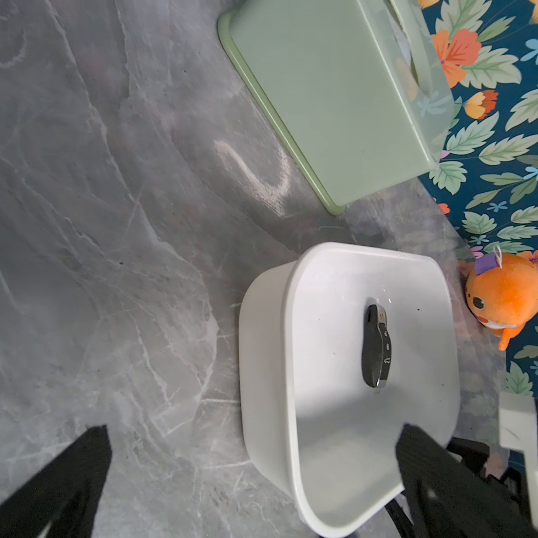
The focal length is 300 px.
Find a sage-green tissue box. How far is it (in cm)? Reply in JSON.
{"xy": [338, 66], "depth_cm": 21.4}
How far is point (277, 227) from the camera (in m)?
0.256
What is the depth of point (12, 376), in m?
0.138
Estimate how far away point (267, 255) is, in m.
0.245
